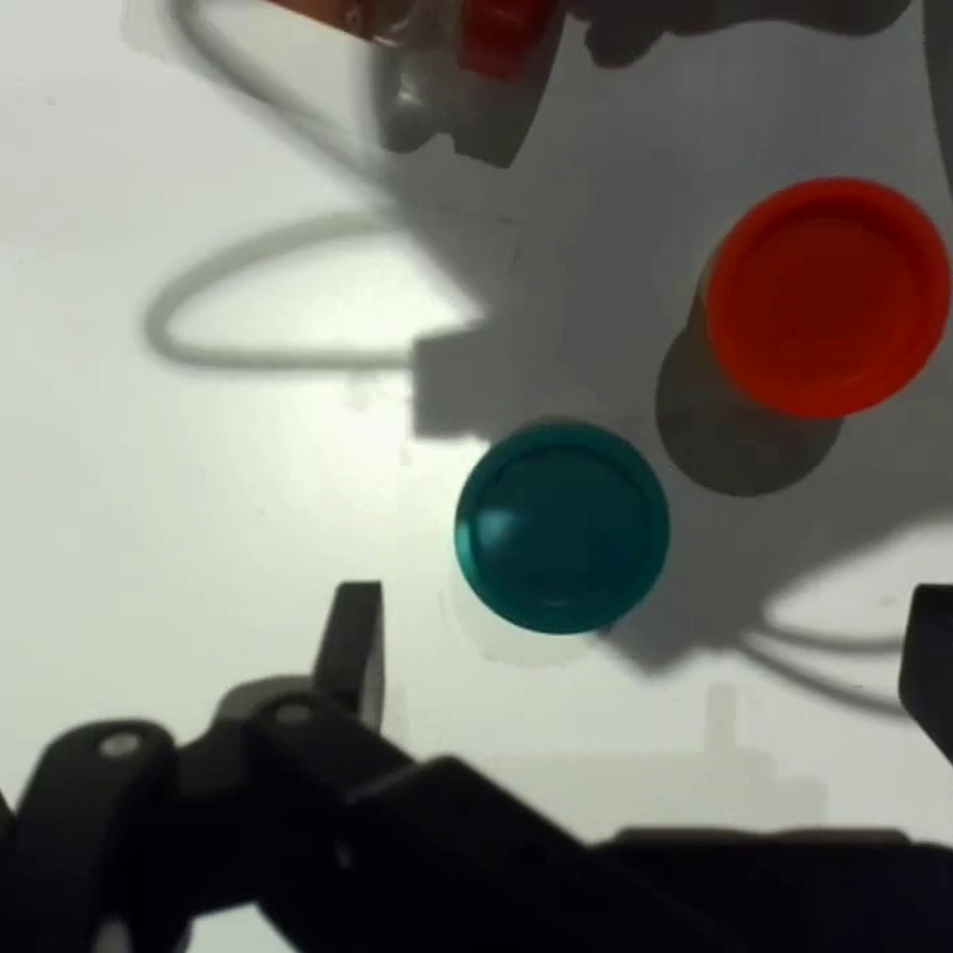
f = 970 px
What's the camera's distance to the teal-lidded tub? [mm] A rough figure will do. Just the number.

226

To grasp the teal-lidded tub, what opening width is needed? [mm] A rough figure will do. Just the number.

50

